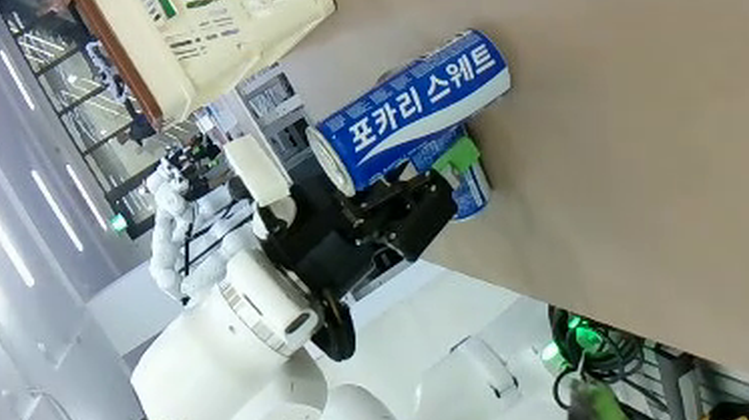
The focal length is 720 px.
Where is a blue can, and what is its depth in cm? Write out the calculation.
Position in the image: (448, 85)
Edge pixels: (324, 166), (498, 54)
Size in the image = sqrt((498 - 324)^2 + (166 - 54)^2) = 207 px
Actual size: about 13.5 cm
Distance from the camera = focal length * actual size / size in the image = 720 * 13.5 / 207 = 47.0 cm
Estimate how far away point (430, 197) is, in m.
0.551
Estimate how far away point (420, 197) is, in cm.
55.7
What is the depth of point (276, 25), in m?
0.667
